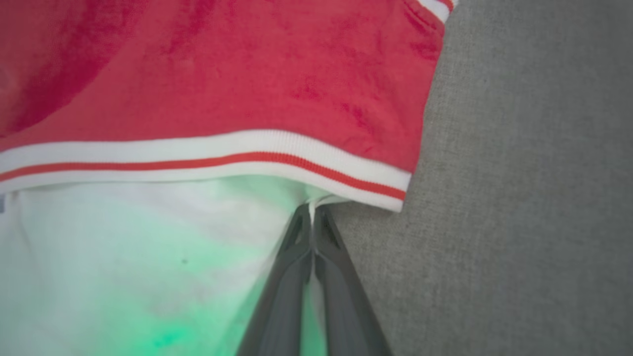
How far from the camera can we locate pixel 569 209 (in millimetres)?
84

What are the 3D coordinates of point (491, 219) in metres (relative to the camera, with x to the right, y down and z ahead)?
(0.061, 0.017, 0.083)

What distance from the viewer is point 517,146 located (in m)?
0.092

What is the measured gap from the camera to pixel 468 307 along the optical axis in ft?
0.244

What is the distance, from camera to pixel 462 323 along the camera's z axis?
0.240 ft

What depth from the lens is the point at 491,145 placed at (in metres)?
0.092

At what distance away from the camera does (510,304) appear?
0.075 m

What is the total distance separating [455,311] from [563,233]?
49mm

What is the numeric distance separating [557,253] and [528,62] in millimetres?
81

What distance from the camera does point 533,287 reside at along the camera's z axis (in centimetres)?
7.6

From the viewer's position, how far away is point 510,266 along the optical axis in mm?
78

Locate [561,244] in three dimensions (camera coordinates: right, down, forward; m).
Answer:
(0.084, 0.025, 0.080)

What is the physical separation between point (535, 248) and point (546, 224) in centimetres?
1.1

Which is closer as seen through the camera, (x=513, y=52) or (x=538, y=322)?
(x=538, y=322)

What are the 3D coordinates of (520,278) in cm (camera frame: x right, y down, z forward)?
(6.6, 3.5, 7.7)

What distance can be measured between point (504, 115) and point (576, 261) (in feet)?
0.189

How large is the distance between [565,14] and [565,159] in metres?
0.085

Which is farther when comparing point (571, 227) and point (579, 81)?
point (579, 81)

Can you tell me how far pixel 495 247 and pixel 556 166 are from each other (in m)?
0.042

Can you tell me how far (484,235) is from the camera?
0.267 ft

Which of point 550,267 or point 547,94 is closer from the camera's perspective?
point 550,267
